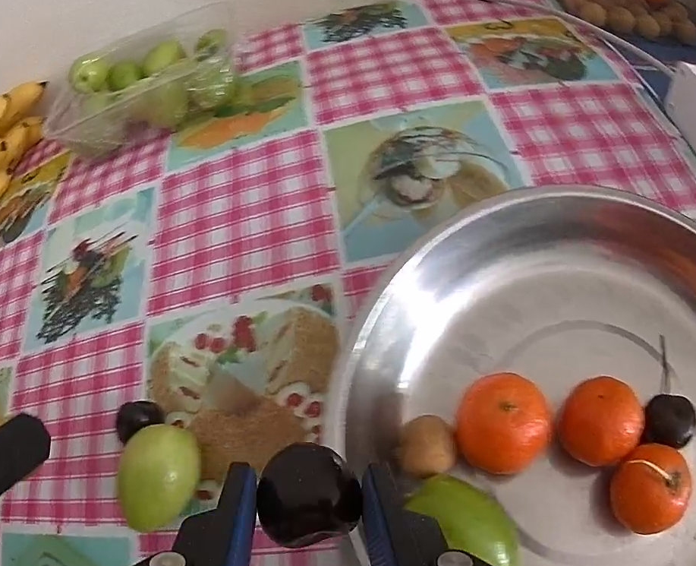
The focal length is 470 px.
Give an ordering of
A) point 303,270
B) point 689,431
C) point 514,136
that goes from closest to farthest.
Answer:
1. point 689,431
2. point 303,270
3. point 514,136

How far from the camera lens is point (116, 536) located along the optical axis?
199 mm

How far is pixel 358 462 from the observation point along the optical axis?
0.178m

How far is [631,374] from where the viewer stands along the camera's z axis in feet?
0.633

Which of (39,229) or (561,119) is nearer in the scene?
(561,119)

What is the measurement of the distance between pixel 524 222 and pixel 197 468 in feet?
0.649

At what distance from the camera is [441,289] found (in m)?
0.221

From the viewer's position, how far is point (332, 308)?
0.244 metres

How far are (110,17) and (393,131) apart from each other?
34.1cm

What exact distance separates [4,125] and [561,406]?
1.902 feet

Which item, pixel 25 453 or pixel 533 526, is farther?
pixel 533 526

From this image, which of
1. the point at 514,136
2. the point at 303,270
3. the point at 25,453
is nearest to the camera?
the point at 25,453

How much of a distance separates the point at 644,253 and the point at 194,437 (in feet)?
0.835

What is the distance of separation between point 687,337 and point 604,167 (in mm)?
119

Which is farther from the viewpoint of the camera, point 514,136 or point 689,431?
point 514,136

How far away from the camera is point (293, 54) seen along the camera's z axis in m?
0.397

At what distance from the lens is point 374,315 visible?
201mm

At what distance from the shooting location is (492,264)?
22.7 centimetres

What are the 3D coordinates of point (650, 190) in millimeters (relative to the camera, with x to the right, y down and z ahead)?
(190, -65, 245)

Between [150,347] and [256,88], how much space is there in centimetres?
24.6

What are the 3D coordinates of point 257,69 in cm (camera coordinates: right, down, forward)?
(-7.9, -20.2, 39.8)

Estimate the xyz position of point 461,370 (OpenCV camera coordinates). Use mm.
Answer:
(54, 40, 212)

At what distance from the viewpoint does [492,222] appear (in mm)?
218
